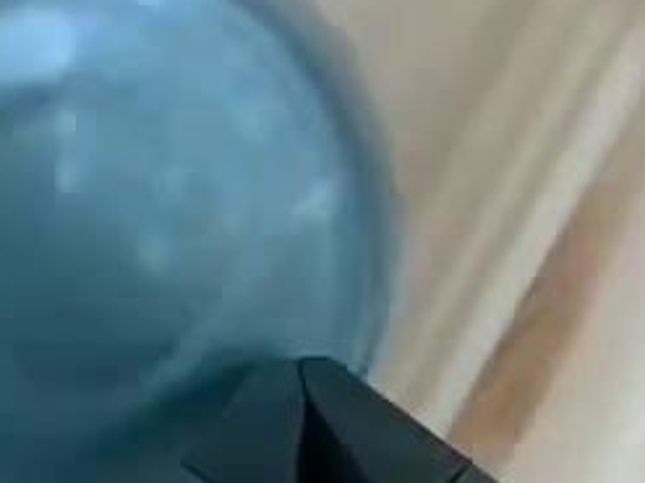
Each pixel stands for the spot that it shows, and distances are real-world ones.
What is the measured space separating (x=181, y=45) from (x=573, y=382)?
0.330 ft

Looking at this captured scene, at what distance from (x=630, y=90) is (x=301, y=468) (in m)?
0.12

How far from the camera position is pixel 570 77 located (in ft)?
0.55

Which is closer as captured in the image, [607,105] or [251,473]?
[251,473]

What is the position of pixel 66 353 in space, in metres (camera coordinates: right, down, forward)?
(-0.038, 0.017, 0.122)

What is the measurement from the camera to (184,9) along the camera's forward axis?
128 mm

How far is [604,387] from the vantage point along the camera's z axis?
0.574 ft

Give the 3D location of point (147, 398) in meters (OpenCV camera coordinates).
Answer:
(-0.027, 0.024, 0.127)

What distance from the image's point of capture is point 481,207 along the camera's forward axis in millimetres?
160

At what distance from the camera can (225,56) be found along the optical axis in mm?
132

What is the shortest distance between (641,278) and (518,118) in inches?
1.70

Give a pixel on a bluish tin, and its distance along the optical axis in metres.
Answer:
(40, 220), 0.119 metres

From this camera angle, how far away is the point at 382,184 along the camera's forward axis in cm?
15.0

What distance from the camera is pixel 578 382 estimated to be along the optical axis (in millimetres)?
172

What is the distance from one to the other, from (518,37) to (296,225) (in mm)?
58

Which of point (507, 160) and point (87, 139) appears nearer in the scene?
point (87, 139)

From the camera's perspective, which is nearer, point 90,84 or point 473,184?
point 90,84

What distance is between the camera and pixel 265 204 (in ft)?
0.45
